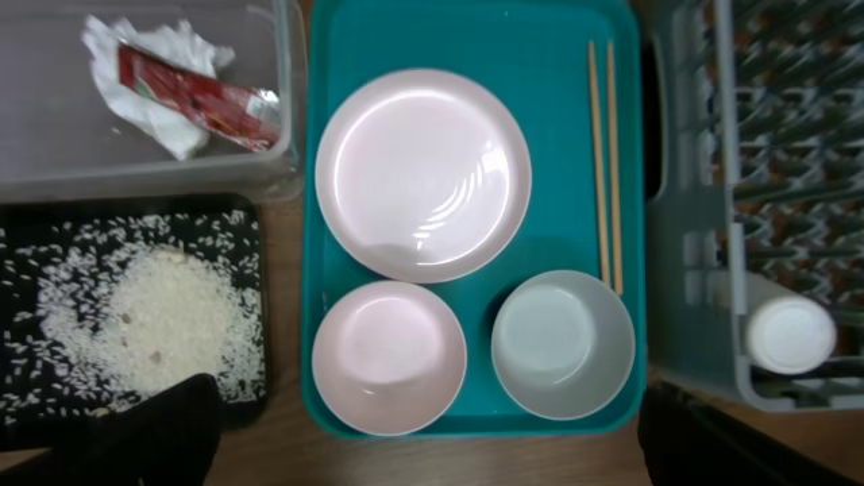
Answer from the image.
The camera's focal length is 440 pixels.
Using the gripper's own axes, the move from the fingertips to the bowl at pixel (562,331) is 4.6 in right, 6.8 in down and 9.9 in forward.
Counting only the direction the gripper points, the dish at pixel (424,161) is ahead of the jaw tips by 12.4 in.
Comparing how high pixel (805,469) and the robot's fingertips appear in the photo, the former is lower.
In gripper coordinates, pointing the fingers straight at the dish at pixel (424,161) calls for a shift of 0.3 in left and 1.4 in down.
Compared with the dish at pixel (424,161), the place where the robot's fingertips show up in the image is lower.
